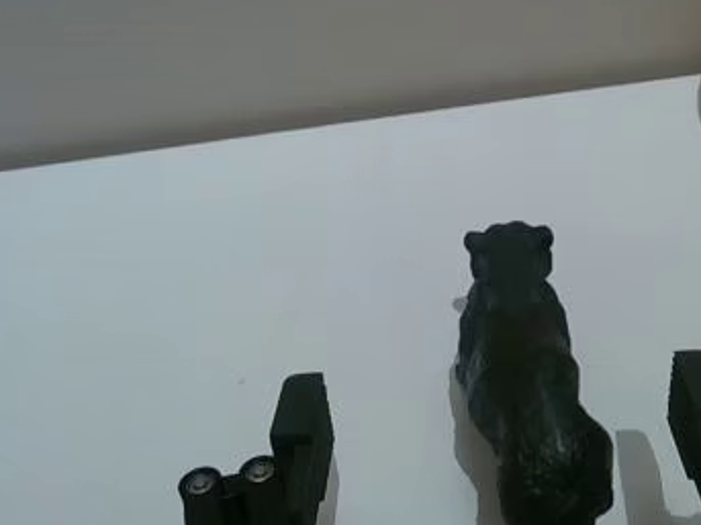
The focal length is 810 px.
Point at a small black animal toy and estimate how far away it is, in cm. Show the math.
Pixel: (524, 380)
Endpoints: (469, 410), (579, 379)
Apparent size = √((579 − 469)² + (410 − 379)²) = 114 px
Actual size ≈ 2.4 cm
Depth = focal length × actual size ÷ apparent size = 810 × 2.4 ÷ 114 = 17.1 cm
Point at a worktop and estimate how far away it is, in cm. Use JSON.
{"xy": [50, 360], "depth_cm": 20.9}
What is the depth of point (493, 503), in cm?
19.1
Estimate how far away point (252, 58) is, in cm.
25.0
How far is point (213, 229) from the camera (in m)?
0.24
